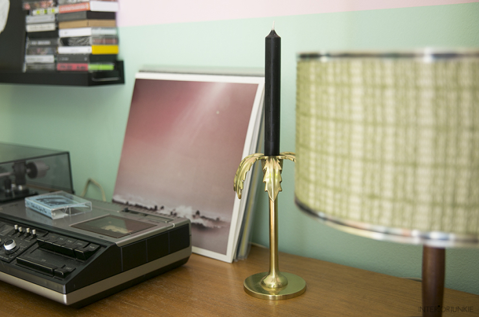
Operator: What's the spatial distance between the row of buttons on stereo seen at column 67, row 246 and the brass leaf detail on candleholder seen at column 244, row 170?
[A] 19.0 cm [B] 12.9 cm [C] 8.8 cm [D] 28.0 cm
Robot: [D]
Operator: What's the spatial distance between the black taper candle seen at column 272, row 94 and the pink gradient artwork seen at column 186, row 152?
[A] 13.4 cm [B] 28.2 cm
Robot: [B]
Operator: What's the spatial distance between the surface at column 289, row 59 and the round brass base seen at column 274, row 293?
[A] 64.6 cm [B] 38.8 cm [C] 23.4 cm [D] 107.4 cm
Robot: [B]
Operator: What's the spatial distance between the surface at column 169, row 104 and the brass candlestick holder seen at column 273, row 187?
[A] 35.1 cm [B] 24.9 cm
Robot: [A]
Operator: What's the spatial distance between the surface at column 430, row 36 and the surface at column 214, row 139?
[A] 69.9 cm [B] 39.2 cm [C] 22.0 cm
Robot: [B]
Operator: Estimate how far from the lens the pink gradient artwork is.
[A] 119.8 cm [B] 214.7 cm
Robot: [A]
Operator: what is distance of the round brass base to the camera
[A] 205.3 cm [B] 98.8 cm
Robot: [B]
Operator: Estimate how far from the lens the brass candlestick holder is.
[A] 264.5 cm [B] 436.2 cm [C] 160.3 cm [D] 97.2 cm
Robot: [D]
